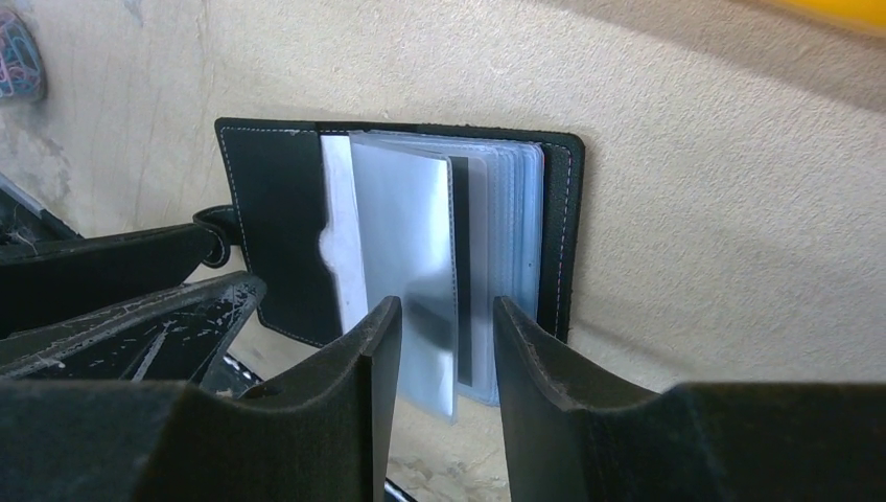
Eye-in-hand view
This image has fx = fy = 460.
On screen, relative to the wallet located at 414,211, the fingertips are lower.
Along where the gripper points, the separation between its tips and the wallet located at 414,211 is 2.4 centimetres.
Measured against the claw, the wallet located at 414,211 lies left.
